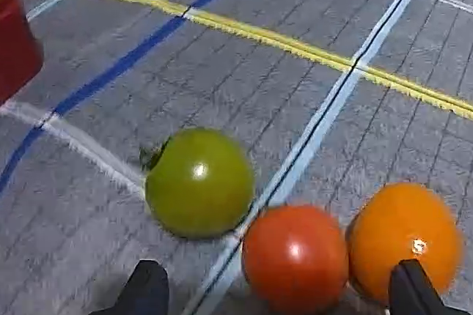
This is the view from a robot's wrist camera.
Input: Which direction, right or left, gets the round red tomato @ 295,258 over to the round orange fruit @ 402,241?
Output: right
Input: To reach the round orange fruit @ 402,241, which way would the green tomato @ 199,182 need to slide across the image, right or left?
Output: right
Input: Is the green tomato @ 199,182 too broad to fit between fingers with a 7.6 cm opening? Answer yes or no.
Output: no
